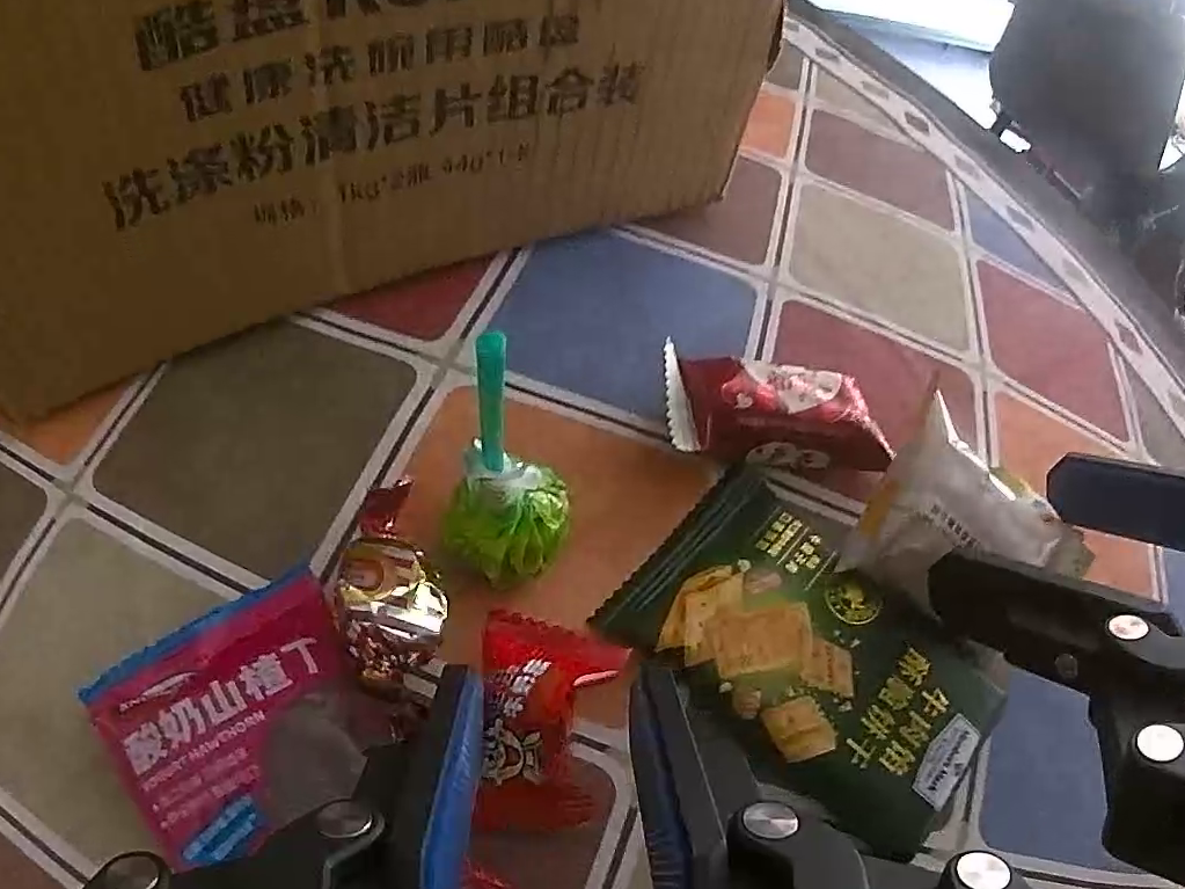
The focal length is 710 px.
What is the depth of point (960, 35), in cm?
205.2
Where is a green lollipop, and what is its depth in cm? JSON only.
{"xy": [507, 516], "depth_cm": 13.1}
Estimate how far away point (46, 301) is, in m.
0.13
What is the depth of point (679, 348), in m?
0.19
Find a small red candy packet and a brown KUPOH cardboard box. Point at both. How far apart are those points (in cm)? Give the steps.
Small red candy packet: at (726, 406), depth: about 15.4 cm
Brown KUPOH cardboard box: at (187, 45), depth: about 10.1 cm
Offset in the image plane: about 12.6 cm
Depth offset = 15.4 - 10.1 = 5.3 cm
Distance = sqrt(offset in the image plane^2 + depth offset^2) = sqrt(12.6^2 + 5.3^2) = 13.7 cm
